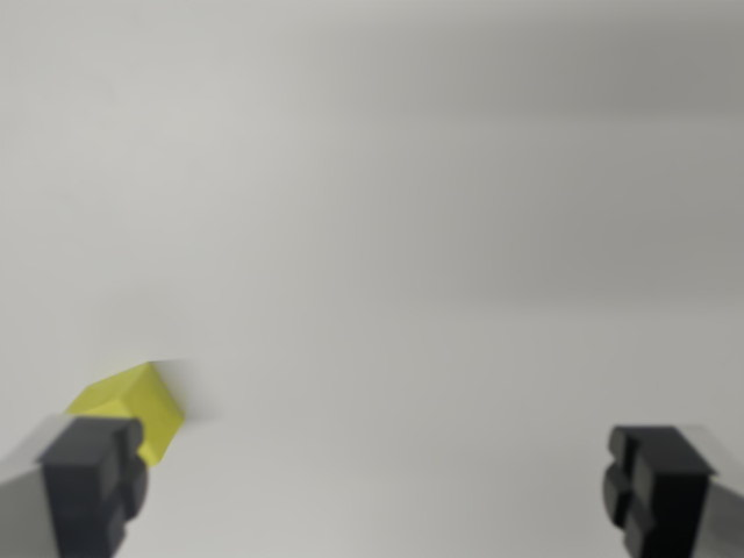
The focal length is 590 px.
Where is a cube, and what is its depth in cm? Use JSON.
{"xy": [130, 407], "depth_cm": 39.5}
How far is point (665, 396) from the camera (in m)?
0.450
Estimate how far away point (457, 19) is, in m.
0.359
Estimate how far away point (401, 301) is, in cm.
42.1
